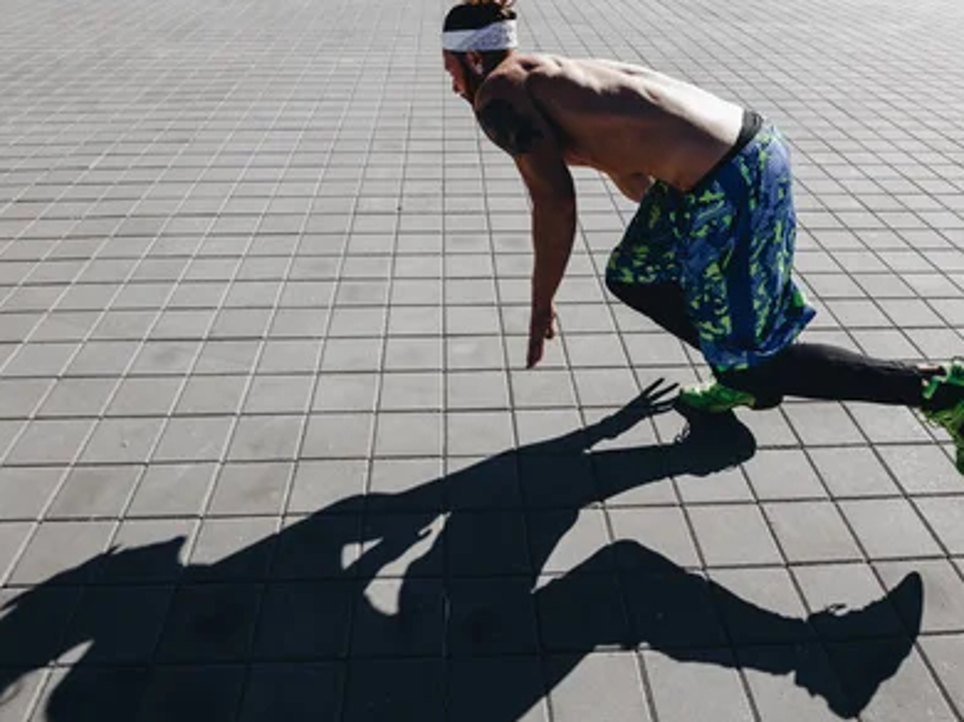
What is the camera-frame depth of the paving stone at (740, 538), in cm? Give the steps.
Edges: (687, 508), (781, 560)
Actual size across the line of sight ≈ 38.6 cm
Apparent size = √((781 - 687)² + (560 - 508)²) = 107 px
Focal length ≈ 900 px
Distance from the camera = focal length × actual size / apparent size = 900 × 38.6 / 107 = 324.7 cm
